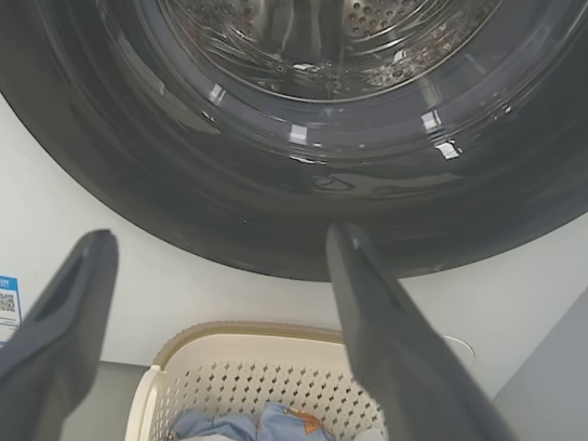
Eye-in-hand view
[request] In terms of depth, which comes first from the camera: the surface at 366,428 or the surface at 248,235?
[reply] the surface at 248,235
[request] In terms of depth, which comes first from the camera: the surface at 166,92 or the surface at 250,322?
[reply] the surface at 166,92
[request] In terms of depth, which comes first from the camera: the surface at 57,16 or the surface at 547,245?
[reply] the surface at 57,16
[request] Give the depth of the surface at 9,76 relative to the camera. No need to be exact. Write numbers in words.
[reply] two hundred ninety-eight millimetres
